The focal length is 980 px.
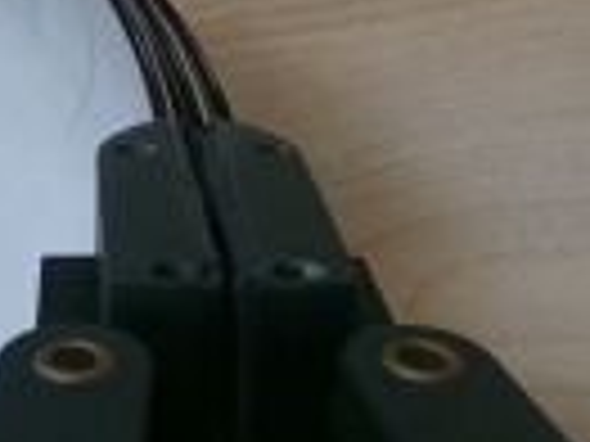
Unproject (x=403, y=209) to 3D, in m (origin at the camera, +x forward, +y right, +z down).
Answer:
(0.153, 0.015, -0.002)

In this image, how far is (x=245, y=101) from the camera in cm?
17.4

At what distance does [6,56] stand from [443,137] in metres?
0.074

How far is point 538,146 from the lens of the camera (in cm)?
14.5

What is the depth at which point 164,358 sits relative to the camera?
7.9 cm

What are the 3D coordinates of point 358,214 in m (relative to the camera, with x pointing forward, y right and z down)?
(0.157, 0.009, -0.001)

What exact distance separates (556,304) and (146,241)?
7.3 cm

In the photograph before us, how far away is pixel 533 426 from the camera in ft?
0.226

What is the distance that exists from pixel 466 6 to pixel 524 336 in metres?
0.051

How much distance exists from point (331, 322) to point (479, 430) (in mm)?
15

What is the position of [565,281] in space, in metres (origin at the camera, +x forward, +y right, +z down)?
(0.138, 0.034, 0.008)

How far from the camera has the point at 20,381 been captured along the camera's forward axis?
0.219ft

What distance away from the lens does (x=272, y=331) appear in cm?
7.8

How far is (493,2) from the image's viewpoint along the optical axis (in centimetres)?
15.4

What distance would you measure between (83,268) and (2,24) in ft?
0.301

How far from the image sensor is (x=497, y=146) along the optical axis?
0.485 ft

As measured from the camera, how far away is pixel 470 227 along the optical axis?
14.7cm
